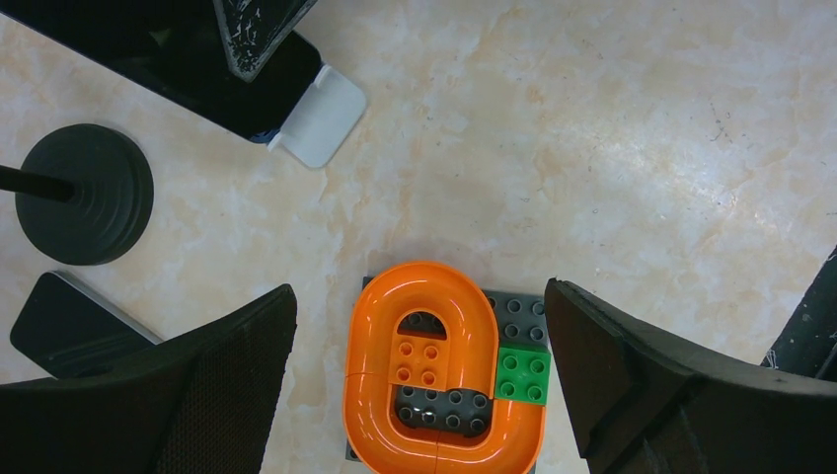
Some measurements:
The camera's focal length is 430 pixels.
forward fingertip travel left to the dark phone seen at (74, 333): 3 inches
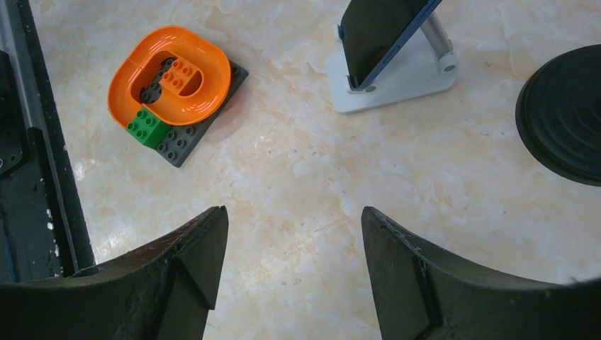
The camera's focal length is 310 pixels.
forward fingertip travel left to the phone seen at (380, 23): 5 inches
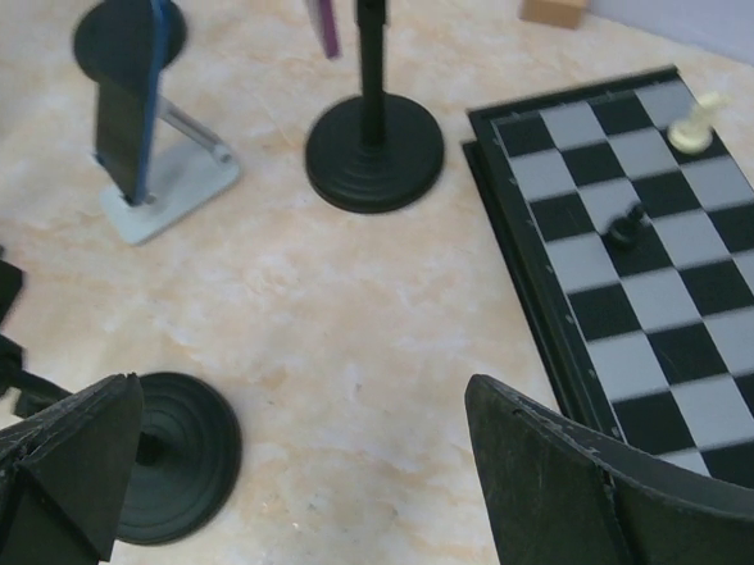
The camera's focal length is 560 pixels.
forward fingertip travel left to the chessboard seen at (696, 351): 4 inches
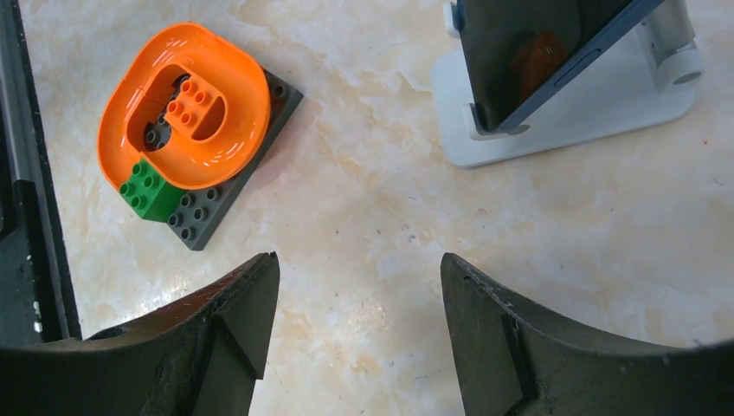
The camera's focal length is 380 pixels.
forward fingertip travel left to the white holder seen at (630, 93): 3 inches
